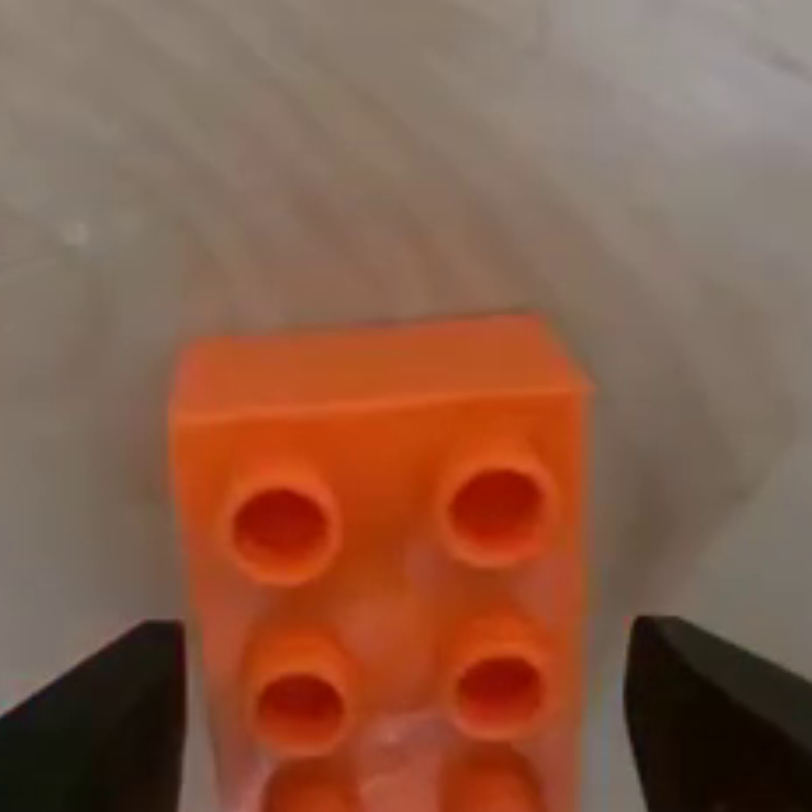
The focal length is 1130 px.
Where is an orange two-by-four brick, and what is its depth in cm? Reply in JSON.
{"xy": [372, 705], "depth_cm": 9.8}
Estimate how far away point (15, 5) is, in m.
0.091
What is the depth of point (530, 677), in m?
0.097
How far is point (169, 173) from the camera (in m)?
0.097
